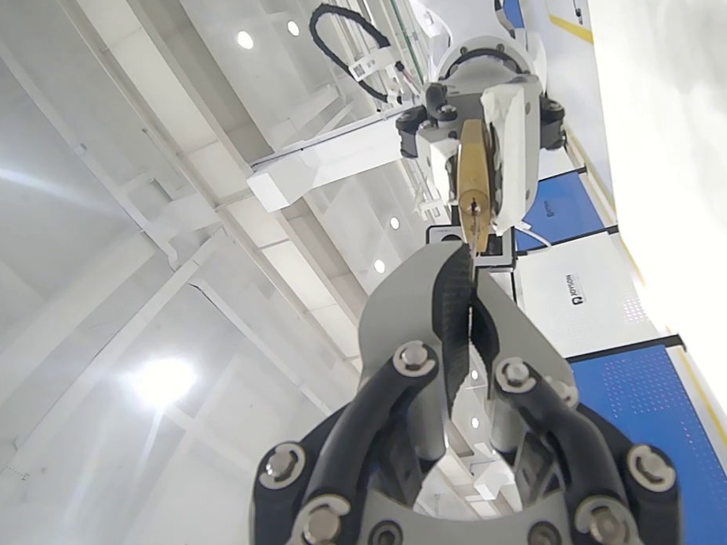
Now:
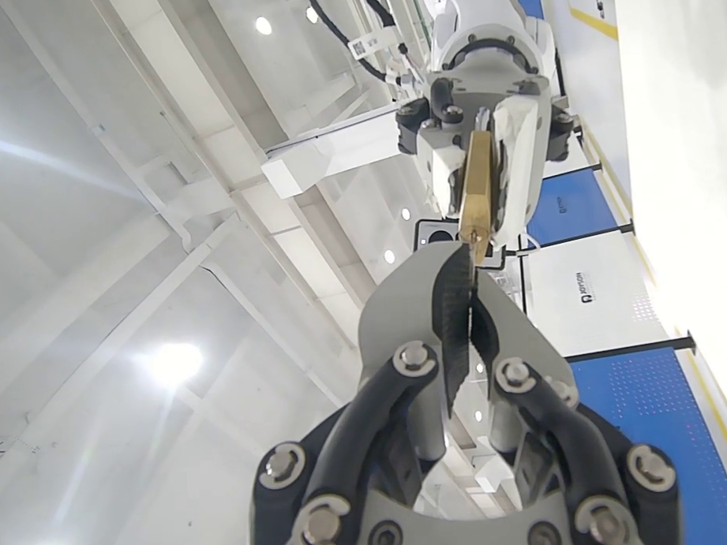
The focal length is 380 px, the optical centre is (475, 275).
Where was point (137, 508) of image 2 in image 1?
[131, 531]
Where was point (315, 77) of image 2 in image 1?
[298, 90]
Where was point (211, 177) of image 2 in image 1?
[196, 192]
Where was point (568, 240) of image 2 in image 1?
[557, 243]
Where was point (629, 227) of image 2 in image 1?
[615, 228]
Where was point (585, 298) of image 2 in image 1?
[575, 300]
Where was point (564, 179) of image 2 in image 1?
[551, 183]
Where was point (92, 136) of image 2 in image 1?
[74, 155]
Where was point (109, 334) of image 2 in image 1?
[96, 355]
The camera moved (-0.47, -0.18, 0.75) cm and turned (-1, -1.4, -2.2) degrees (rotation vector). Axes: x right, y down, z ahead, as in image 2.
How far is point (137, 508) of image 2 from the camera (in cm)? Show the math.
In image 1: (131, 531)
Lens distortion: too large to triangulate
Estimated depth ≈ 213.8 cm
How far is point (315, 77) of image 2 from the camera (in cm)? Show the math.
In image 1: (298, 90)
Lens distortion: small
Without the rotation = (298, 90) rotated by (1, 1.4, 2.2) degrees = (315, 77)
Parallax in x = 315 - 315 = 0 px, too small to triangulate
Estimated depth ≈ 436.1 cm
